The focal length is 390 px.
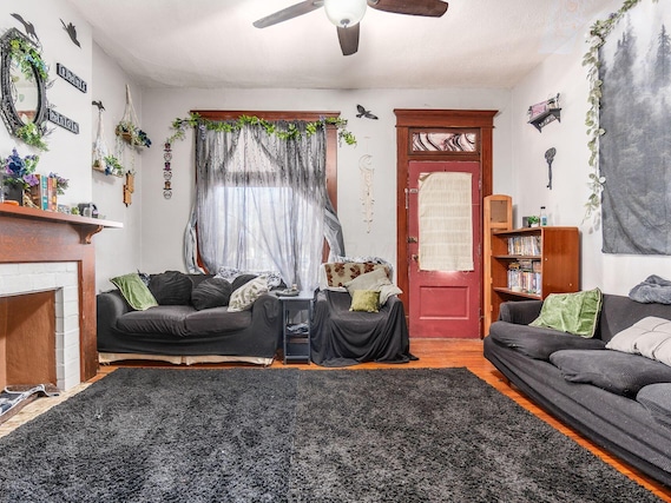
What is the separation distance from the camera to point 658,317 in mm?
2236

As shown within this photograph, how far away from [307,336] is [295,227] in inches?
54.4

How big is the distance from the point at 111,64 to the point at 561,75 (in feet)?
14.5

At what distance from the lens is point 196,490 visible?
1.63 metres

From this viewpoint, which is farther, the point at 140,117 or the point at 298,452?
the point at 140,117

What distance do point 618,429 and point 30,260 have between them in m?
3.48

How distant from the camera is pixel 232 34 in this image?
351cm

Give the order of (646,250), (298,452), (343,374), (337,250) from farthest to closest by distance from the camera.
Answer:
(337,250)
(343,374)
(646,250)
(298,452)

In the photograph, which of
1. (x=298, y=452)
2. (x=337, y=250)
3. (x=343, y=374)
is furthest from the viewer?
(x=337, y=250)

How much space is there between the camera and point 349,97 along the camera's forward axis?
15.3 ft

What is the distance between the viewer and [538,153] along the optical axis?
4070 mm

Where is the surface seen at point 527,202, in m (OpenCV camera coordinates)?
(2.16, -0.56, 4.32)

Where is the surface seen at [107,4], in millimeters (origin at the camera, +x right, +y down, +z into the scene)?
(-1780, -1942, 3132)

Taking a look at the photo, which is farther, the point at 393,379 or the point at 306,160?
the point at 306,160

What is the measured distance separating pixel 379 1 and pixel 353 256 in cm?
271

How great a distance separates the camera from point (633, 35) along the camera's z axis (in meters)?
2.66

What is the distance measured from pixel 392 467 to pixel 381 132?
376 cm

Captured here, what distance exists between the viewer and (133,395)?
276cm

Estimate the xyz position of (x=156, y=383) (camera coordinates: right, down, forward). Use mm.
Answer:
(-1348, 996, 2999)

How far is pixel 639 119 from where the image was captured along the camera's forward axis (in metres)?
2.60

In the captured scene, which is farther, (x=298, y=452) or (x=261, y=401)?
(x=261, y=401)

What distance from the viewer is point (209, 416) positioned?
238 cm

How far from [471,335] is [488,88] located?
298 cm
